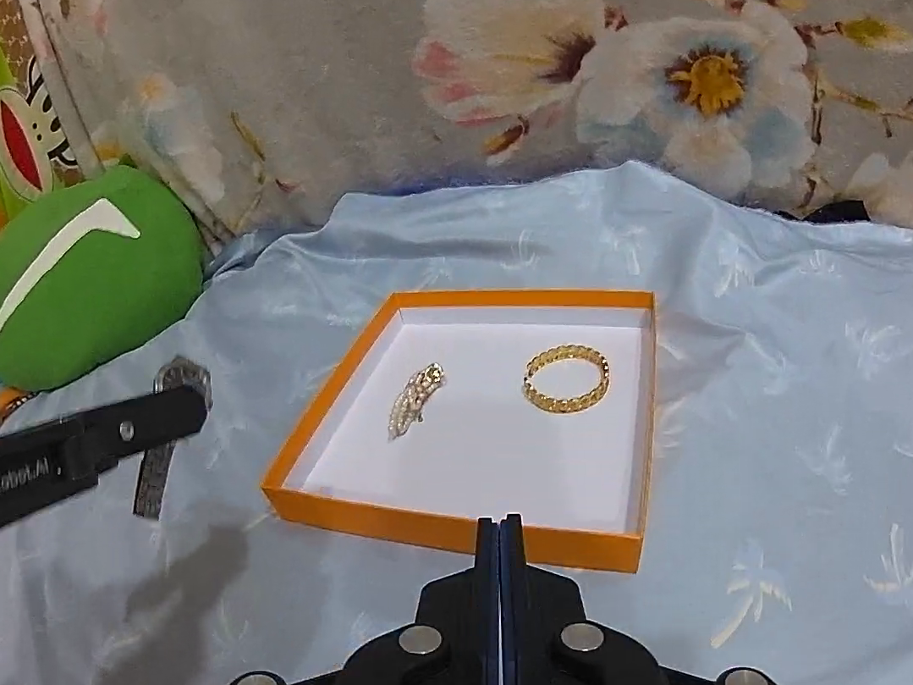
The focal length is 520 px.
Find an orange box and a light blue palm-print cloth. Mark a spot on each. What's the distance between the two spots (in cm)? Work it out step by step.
Orange box: pixel (484, 453), depth ≈ 31.0 cm
Light blue palm-print cloth: pixel (911, 488), depth ≈ 23.4 cm
Difference in the image plane ≈ 25.2 cm
Depth difference = 31.0 − 23.4 = 7.6 cm
Total distance = √(difference in the image plane² + depth difference²) = √(25.2² + 7.6²) = 26.3 cm
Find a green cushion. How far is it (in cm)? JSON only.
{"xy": [65, 293], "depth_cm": 45.4}
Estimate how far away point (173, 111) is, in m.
0.454
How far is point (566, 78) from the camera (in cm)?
38.9
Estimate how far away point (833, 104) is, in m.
0.331
